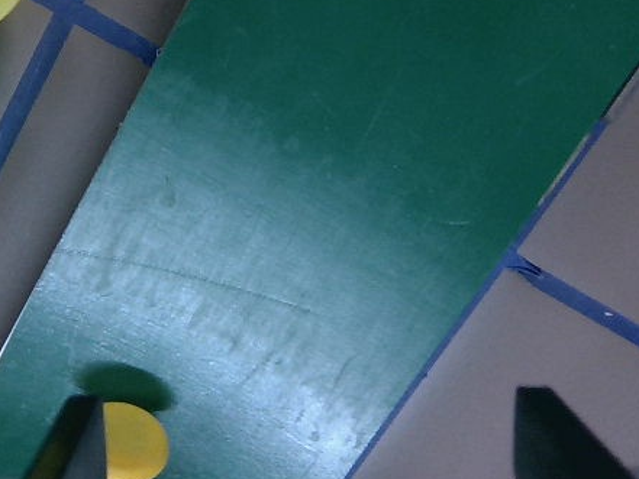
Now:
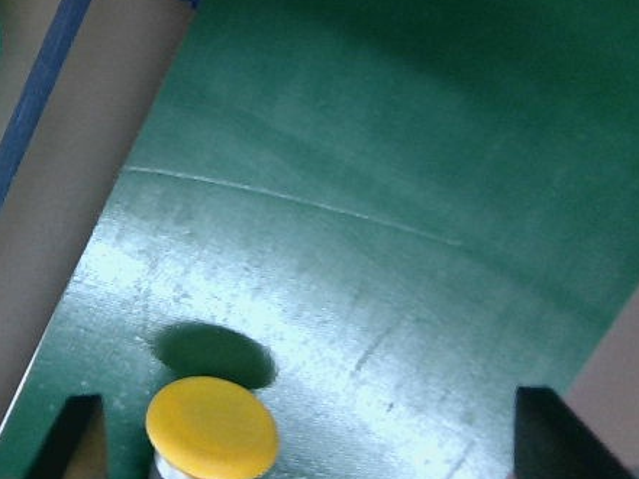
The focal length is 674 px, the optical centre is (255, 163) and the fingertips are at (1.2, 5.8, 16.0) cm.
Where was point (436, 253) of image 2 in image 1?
[294, 313]
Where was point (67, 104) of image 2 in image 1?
[36, 136]
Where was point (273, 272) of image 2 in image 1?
[170, 328]
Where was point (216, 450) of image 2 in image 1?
[120, 459]
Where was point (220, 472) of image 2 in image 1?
[121, 476]
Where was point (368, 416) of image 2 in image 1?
[240, 432]
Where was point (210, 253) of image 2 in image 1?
[122, 313]
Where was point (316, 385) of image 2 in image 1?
[202, 408]
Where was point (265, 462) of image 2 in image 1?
[158, 467]
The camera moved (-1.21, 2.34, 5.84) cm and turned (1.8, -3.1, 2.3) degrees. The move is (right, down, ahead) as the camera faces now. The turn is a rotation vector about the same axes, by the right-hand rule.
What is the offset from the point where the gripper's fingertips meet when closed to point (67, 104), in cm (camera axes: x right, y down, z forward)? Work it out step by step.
Same point in image 1: (36, 136)
Lens distortion: small
Corrected for the turn = (36, 136) rotated by (-1.8, 3.1, -2.3) degrees = (75, 165)
Disparity in y = 165 − 104 = 61 px
Pixels from centre = 165 − 163 = 2 px
Depth = (focal length × move down − pixels from centre × move ahead) / disparity = (674 × 2.34 − 2 × 5.84) / 61 = (1577.16 − 11.68) / 61 = 1565.48 / 61 = 25.7 cm
Right of the camera = (x − centre x) × depth / focal length = (67 − 255) × 25.7 / 674 = -7.2 cm
Down from the camera = (y − centre y) × depth / focal length = (104 − 163) × 25.7 / 674 = -2.2 cm
Offset = (right, down, depth) − fingertips = (-7.2, -2.2, 25.7) − (1.2, 5.8, 16.0) = (-8.4, -8.0, 9.7) cm
Between the fingers? no
